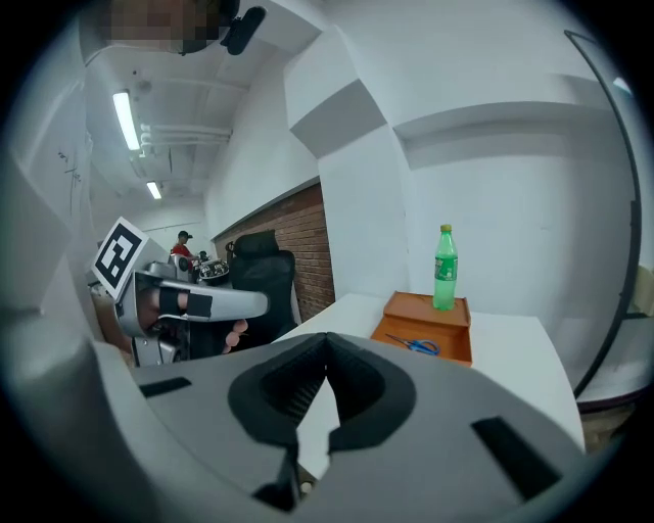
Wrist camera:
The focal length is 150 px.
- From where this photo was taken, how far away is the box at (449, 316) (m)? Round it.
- 0.34 m
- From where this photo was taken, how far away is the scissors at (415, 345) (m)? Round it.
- 0.34 m
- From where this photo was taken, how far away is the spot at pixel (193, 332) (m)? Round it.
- 0.11 m
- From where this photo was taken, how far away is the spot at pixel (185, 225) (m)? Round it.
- 3.65 m
